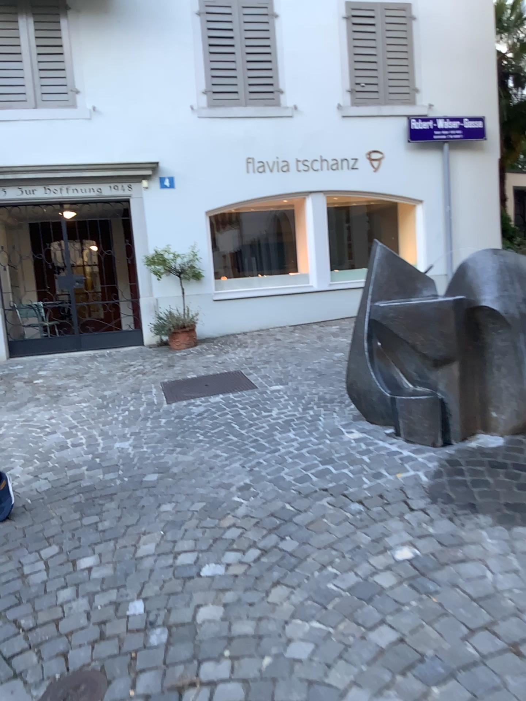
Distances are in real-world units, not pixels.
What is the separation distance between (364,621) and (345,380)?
2.09 m

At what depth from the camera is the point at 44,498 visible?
11.0 feet

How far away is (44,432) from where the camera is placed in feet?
14.6

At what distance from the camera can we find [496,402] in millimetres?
3299

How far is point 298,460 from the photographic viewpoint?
339cm

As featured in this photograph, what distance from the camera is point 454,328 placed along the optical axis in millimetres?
3270

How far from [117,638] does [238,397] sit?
2929 millimetres

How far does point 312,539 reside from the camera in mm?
2512

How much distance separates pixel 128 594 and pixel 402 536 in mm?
1145

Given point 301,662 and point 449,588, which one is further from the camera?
point 449,588

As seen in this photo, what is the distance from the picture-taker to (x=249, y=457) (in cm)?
356

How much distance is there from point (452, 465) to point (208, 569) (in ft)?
4.39

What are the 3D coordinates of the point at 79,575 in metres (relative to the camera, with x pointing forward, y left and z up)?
(2.53, 0.79, -1.01)

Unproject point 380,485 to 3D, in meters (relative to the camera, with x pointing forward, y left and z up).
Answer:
(2.89, -0.59, -0.71)

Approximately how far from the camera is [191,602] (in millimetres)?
2207

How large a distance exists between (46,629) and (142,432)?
84.7 inches

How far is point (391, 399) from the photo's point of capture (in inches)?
139

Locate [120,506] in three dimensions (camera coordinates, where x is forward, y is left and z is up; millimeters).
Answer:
(3133, 762, -884)

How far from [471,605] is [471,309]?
1.82 meters
